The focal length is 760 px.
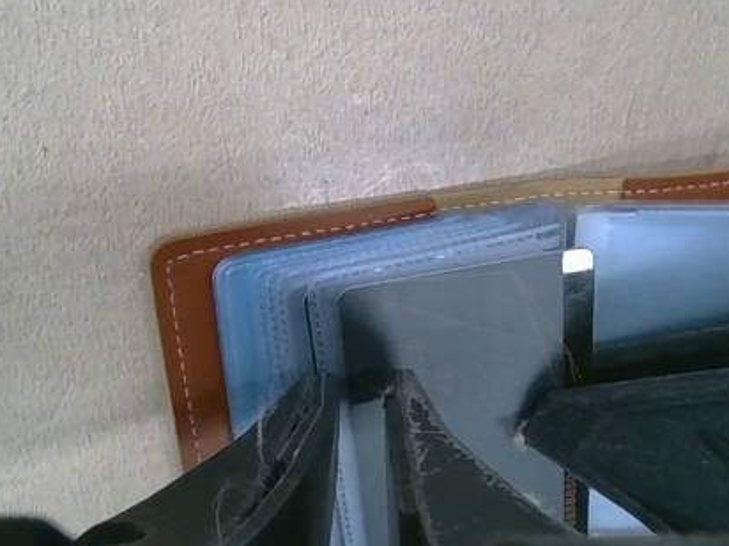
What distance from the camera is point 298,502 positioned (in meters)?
0.090

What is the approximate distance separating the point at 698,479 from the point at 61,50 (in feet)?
0.458

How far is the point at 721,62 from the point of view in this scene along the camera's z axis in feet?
0.551

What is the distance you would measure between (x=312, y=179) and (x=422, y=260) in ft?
0.088

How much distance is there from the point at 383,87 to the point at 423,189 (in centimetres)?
2.3

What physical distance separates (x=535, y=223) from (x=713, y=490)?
0.063 meters

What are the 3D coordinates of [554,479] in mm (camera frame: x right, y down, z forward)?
(44, 47, 173)

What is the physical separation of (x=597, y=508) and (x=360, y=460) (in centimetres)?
5.9

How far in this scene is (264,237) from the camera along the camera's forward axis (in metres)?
0.148

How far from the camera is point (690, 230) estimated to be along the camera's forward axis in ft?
0.521

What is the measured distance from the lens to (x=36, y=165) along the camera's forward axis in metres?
0.131

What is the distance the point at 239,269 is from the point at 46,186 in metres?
0.037

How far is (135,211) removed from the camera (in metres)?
0.140

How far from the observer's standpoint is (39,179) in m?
0.133

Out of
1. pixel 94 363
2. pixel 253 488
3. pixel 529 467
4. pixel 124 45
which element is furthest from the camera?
pixel 529 467

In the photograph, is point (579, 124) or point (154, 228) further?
point (579, 124)

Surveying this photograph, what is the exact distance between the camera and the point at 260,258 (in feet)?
0.482

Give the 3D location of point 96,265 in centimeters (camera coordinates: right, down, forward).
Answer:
(-4.9, -0.1, 14.2)

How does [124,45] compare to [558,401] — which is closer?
[124,45]

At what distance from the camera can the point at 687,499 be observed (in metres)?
0.147

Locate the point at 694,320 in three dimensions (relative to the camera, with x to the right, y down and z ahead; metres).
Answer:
(0.074, 0.011, 0.166)

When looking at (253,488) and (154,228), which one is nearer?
(253,488)

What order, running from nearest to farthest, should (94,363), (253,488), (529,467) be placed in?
(253,488) → (94,363) → (529,467)
